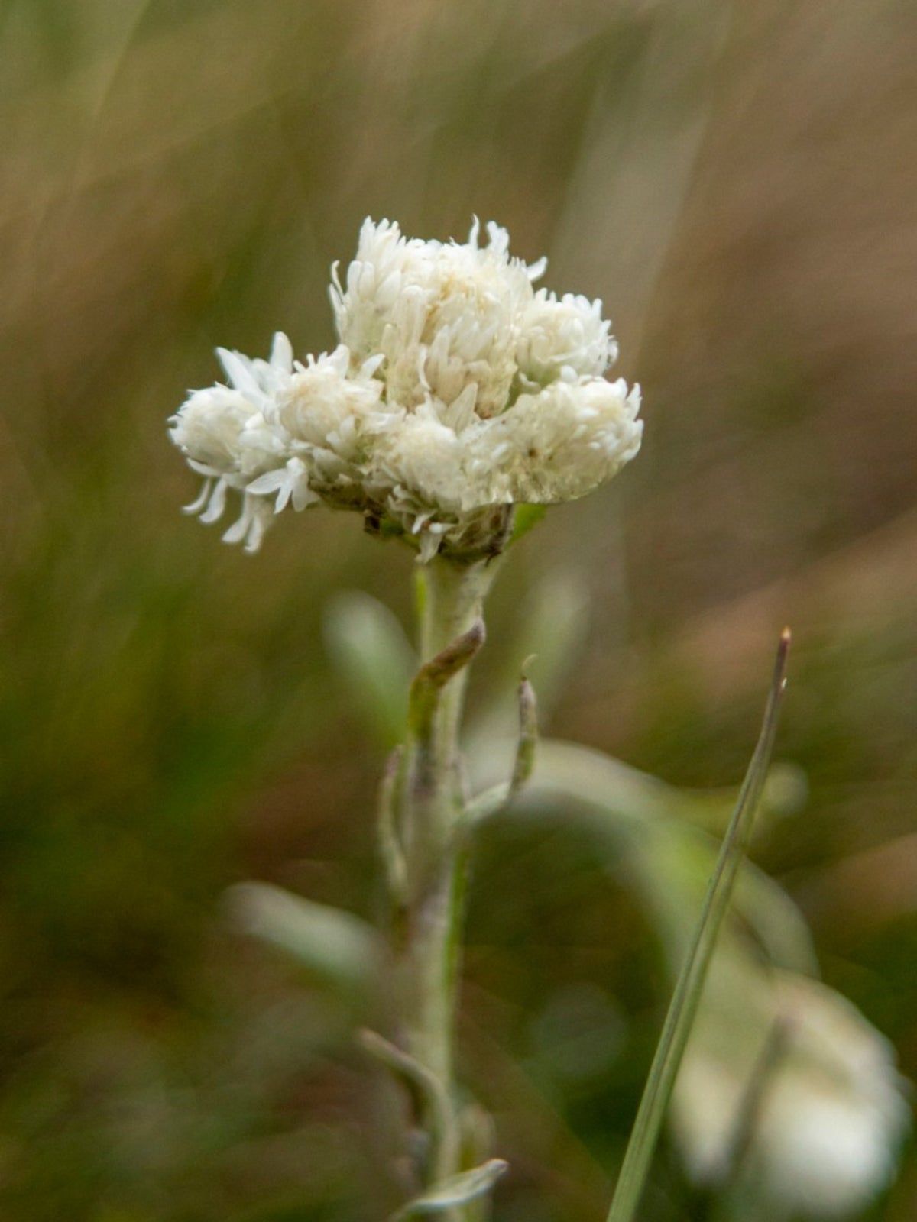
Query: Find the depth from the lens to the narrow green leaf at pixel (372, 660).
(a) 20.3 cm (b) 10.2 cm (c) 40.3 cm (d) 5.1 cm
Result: b
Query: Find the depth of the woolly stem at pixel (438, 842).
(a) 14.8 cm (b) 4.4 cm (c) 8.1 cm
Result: c
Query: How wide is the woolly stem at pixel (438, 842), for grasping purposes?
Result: 0.2 cm
